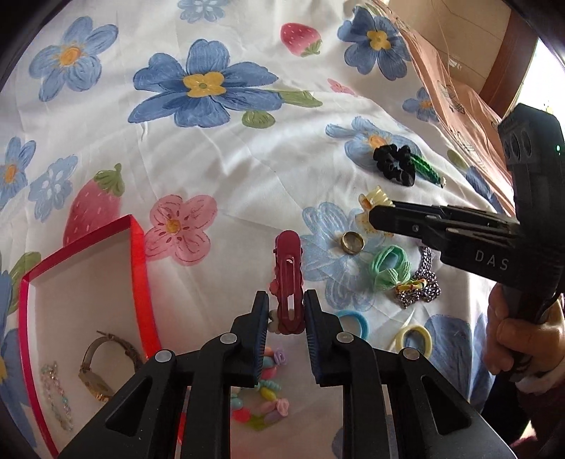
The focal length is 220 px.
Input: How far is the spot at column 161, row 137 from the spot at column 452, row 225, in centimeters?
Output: 31.4cm
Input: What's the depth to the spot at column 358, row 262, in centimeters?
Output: 18.1cm
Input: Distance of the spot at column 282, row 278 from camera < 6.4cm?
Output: no
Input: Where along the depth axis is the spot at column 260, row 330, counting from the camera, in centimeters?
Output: 8.8cm
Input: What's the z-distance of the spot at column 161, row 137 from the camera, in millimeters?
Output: 228mm
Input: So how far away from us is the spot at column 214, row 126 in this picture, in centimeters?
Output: 24.9cm
